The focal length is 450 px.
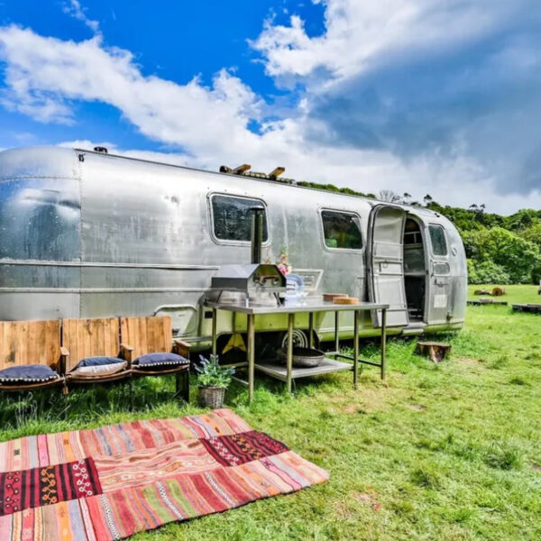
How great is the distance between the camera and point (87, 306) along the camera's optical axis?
4.92m

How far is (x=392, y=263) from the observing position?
7.70m

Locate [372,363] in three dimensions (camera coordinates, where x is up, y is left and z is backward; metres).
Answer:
(-1.35, -1.48, -6.53)

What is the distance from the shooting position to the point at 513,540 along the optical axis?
2.75 m

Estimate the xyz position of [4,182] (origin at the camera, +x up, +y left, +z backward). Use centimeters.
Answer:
(93, 280, -475)

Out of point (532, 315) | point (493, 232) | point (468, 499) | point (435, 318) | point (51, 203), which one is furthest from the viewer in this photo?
point (493, 232)

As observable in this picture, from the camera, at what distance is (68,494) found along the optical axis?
301 cm

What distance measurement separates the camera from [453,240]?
913 cm

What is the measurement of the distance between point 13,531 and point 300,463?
201cm

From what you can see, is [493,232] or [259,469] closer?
[259,469]

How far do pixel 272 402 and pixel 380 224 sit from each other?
3.74 metres

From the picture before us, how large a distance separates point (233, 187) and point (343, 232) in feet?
6.92

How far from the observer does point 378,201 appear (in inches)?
317

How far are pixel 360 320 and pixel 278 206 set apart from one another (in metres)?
2.33

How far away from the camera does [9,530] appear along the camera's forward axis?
2582 mm

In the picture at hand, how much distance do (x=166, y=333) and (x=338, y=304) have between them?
7.56 ft

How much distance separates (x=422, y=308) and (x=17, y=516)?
25.2ft

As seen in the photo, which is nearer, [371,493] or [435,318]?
[371,493]

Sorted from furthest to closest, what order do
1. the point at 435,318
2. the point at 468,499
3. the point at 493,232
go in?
1. the point at 493,232
2. the point at 435,318
3. the point at 468,499

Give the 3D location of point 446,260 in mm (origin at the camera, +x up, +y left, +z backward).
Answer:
(203, -3451, -8820)

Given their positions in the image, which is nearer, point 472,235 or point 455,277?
point 455,277

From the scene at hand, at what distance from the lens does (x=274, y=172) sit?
6.82 meters

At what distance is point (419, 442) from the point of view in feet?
13.8
